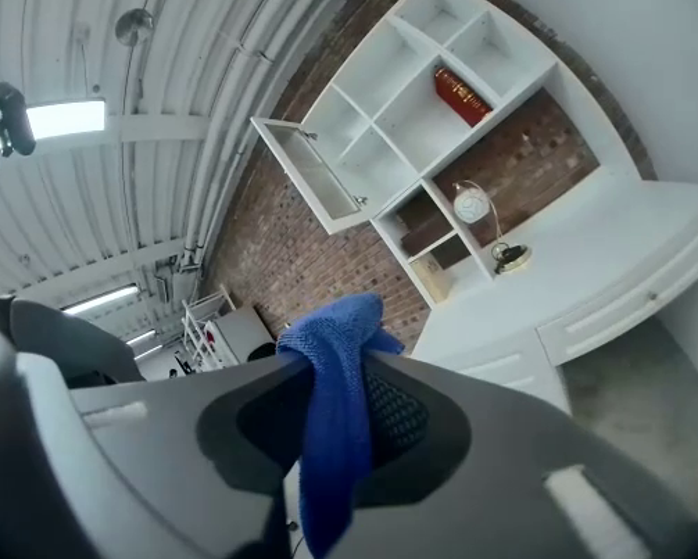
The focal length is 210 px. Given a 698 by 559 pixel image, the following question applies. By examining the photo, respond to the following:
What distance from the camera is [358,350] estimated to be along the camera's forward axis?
0.337ft

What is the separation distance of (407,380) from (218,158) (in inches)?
82.61

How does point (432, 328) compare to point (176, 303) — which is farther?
point (176, 303)

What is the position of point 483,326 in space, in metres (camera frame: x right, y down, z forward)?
(0.414, 0.154, 0.591)

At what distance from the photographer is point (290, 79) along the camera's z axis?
112.7 cm

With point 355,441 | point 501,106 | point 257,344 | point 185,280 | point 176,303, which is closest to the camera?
point 355,441

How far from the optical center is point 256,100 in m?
1.140

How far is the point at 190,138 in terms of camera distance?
1.217 m

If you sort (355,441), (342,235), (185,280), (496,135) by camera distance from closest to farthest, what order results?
(355,441)
(496,135)
(342,235)
(185,280)

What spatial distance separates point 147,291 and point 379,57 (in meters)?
4.913

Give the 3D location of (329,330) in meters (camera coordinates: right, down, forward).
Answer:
(-0.009, 0.025, 0.102)

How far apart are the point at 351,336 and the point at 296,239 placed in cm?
171.9

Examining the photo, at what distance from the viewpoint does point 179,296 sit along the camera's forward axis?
354.0cm

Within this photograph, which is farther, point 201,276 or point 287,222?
point 201,276

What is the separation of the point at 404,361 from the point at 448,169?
1.129 m

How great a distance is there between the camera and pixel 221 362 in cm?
240.8

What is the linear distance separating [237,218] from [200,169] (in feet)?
2.471

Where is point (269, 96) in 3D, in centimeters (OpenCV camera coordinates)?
(-59.2, -135.2, 115.0)

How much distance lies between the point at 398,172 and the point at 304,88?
0.986 m

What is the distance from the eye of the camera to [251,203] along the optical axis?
188.3 cm

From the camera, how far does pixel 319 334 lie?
0.101 m

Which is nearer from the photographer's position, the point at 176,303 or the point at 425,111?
the point at 425,111

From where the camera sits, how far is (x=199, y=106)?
3.755 ft
